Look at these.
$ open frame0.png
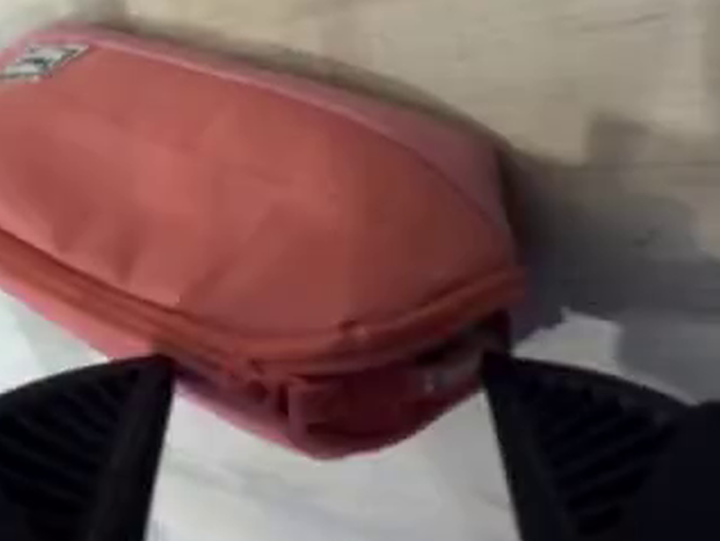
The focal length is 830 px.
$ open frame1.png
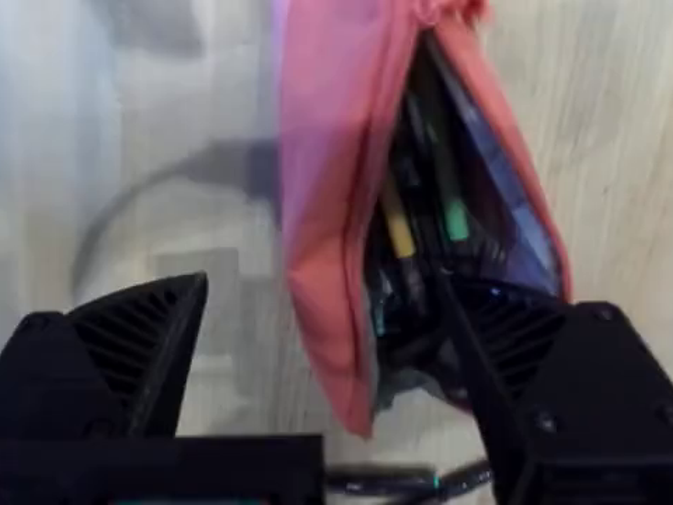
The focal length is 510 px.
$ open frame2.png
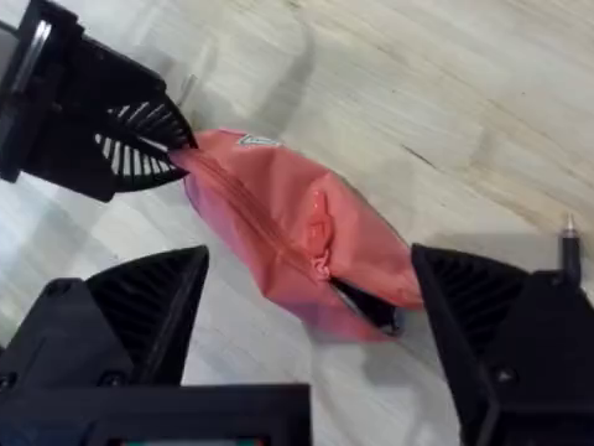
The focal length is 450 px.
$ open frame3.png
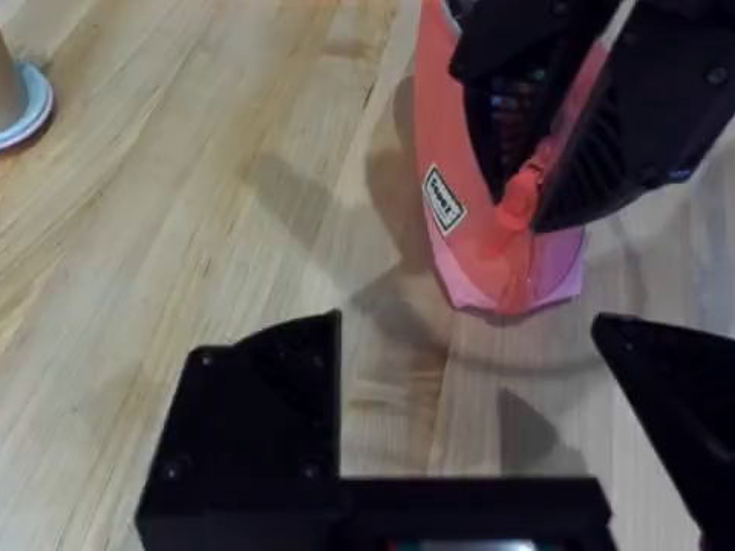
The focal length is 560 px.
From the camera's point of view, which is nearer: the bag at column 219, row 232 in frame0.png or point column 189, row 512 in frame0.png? bag at column 219, row 232 in frame0.png
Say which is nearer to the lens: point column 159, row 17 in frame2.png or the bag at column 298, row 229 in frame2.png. bag at column 298, row 229 in frame2.png
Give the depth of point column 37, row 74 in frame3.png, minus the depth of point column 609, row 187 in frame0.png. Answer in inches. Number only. 6.0
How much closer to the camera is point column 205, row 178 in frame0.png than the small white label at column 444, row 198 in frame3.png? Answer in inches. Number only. 3.6
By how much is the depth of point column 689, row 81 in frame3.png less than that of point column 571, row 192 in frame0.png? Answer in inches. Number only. 1.2
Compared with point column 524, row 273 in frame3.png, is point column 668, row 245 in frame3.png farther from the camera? Yes
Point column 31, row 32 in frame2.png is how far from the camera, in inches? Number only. 9.3
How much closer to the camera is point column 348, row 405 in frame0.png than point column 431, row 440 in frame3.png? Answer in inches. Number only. 3.9
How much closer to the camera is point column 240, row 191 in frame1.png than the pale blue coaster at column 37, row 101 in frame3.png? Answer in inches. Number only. 3.3
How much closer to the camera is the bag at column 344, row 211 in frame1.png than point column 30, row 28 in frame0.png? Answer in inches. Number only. 5.5
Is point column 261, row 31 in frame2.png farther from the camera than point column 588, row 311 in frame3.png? Yes
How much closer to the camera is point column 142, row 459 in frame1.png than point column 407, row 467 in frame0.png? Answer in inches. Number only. 8.1
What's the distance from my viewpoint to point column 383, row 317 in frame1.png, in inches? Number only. 10.4
